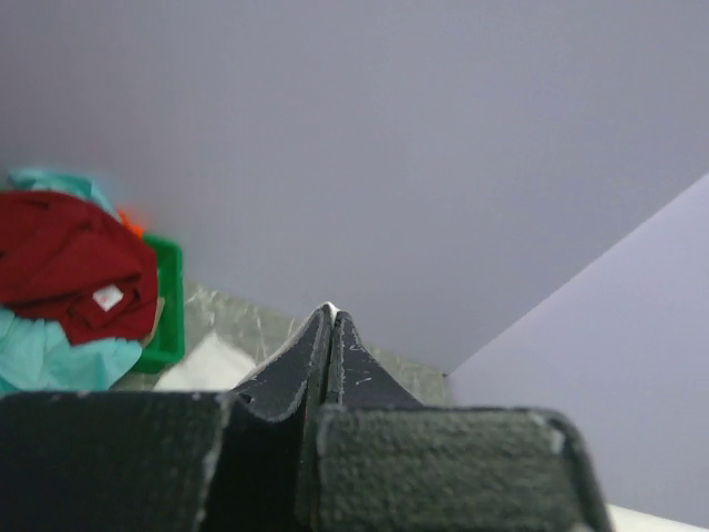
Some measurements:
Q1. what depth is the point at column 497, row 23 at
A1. Somewhere near 61.8cm.

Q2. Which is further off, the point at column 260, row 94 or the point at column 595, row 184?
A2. The point at column 595, row 184 sits farther back.

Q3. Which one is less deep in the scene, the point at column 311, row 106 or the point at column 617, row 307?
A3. The point at column 311, row 106 is nearer the lens.

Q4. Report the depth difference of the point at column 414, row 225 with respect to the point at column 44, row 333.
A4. The point at column 414, row 225 is farther by 34.6cm.

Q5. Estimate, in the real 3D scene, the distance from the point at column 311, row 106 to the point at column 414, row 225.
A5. It's about 30.5cm.

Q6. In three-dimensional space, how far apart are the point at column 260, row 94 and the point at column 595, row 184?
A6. Roughly 65.2cm in a straight line.

